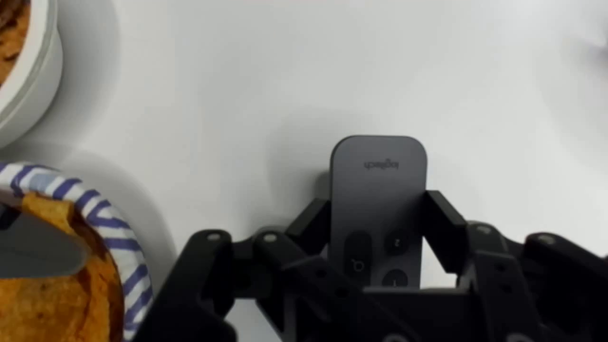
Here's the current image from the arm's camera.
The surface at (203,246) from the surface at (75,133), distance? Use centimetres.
14.5 centimetres
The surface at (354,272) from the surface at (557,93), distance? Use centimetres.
19.3 centimetres
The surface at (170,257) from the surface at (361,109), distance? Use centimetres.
14.5 centimetres
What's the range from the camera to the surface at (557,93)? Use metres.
0.235 metres
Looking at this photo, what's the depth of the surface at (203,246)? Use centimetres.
11.6 centimetres
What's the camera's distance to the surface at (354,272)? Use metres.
0.160 metres
